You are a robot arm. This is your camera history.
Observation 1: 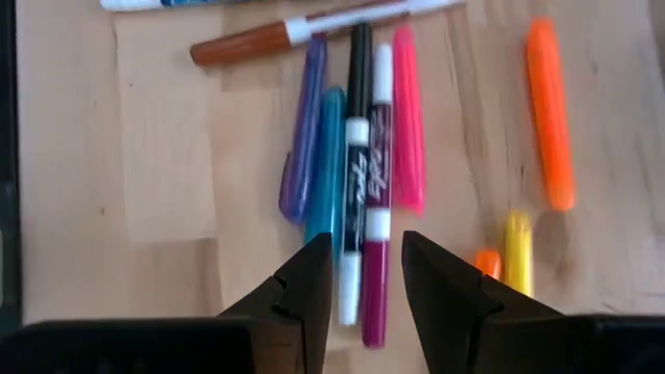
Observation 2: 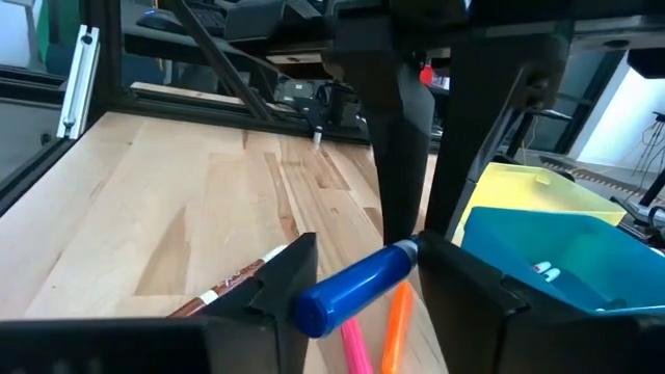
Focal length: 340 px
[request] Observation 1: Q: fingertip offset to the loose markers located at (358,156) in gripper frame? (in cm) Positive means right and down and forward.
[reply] [-0.1, -1.5, 5.1]
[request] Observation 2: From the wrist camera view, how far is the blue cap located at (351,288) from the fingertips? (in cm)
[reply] 3.0
